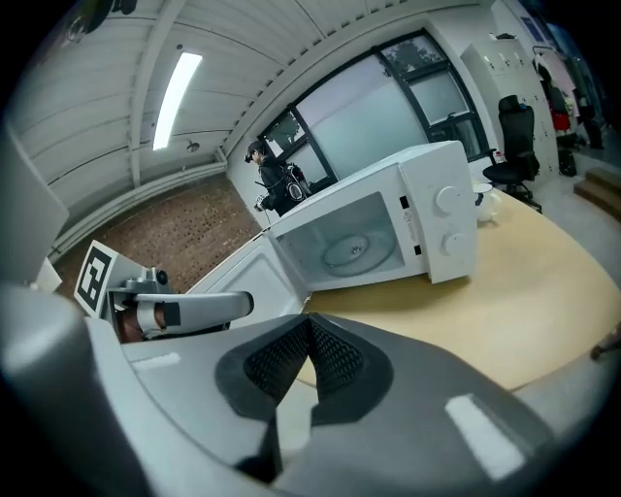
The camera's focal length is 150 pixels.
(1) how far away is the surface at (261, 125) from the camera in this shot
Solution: 239.8 centimeters.
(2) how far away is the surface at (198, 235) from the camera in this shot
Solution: 250.8 centimeters.
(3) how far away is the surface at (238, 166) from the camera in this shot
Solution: 302.5 centimeters.
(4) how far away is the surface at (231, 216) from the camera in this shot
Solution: 315.9 centimeters.
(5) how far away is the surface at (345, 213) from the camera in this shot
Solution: 55.9 centimeters.
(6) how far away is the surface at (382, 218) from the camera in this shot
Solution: 51.6 centimeters.
